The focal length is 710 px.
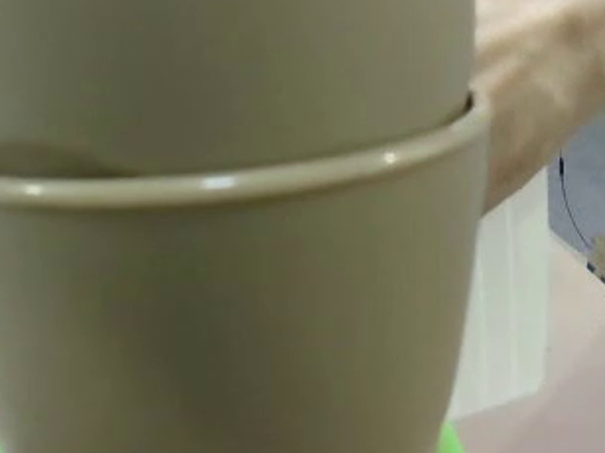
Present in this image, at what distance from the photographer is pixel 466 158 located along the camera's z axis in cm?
7.1

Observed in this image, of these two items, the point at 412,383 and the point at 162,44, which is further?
the point at 412,383

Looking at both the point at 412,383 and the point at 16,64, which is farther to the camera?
the point at 412,383

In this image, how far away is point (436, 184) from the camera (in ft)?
0.220

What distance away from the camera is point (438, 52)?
65 mm

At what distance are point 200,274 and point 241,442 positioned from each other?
0.022 meters

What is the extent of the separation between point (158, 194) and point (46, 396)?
1.16 inches

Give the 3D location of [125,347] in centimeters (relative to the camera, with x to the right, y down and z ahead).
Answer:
(-1.6, 1.2, 6.4)

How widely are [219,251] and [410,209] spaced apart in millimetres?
19

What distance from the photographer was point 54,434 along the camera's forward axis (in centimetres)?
7.3

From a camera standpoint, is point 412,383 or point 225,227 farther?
point 412,383

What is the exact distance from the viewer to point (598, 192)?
3353 mm

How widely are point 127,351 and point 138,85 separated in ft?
0.084

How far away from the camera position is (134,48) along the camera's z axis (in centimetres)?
5.2

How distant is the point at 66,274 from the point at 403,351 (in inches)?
1.42

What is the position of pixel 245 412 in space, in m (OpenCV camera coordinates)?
(-0.005, 0.019, 0.069)

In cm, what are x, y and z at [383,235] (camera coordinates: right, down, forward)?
(0.7, 0.1, 6.5)

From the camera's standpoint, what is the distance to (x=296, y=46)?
0.055 meters

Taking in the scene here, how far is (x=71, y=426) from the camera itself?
0.233 ft

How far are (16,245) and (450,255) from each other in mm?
44

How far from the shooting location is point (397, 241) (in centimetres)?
6.6
